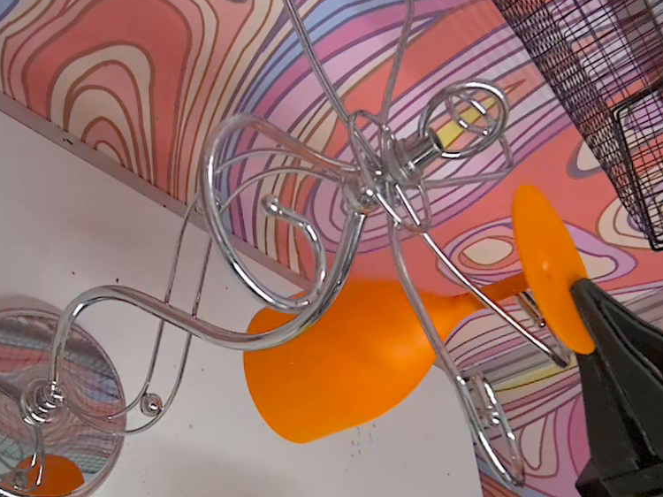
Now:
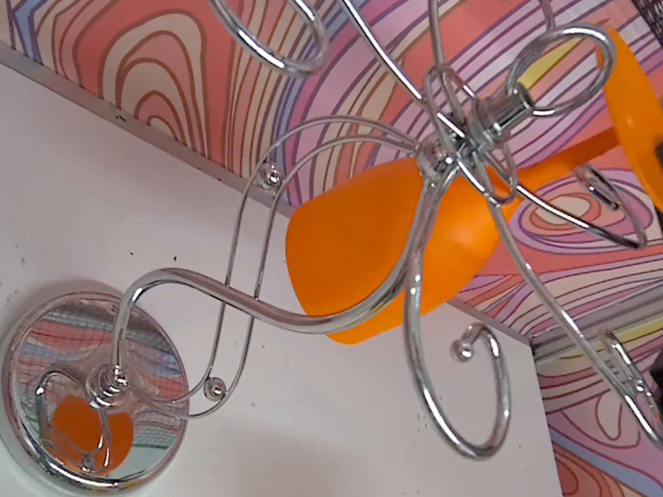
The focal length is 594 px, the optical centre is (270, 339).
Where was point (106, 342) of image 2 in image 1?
[43, 361]
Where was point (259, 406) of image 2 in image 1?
[195, 427]
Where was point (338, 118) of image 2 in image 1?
[282, 150]
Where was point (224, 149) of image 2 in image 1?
[169, 177]
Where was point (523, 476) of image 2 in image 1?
out of view
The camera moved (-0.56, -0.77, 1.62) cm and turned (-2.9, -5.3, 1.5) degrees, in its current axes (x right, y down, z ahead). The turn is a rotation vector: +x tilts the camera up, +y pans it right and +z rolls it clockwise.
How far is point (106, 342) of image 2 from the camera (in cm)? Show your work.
Match in image 1: (43, 361)
Lens distortion: small
Corrected for the turn = (43, 361) rotated by (2.9, 5.3, -1.5) degrees = (104, 336)
Shift in y = 336 - 342 = -6 px, too small to triangulate
Depth ≈ 44.9 cm
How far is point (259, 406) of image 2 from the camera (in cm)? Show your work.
Match in image 1: (195, 427)
Lens distortion: small
Corrected for the turn = (195, 427) rotated by (2.9, 5.3, -1.5) degrees = (253, 397)
Shift in y = 397 - 406 = -9 px, too small to triangulate
Depth ≈ 54.7 cm
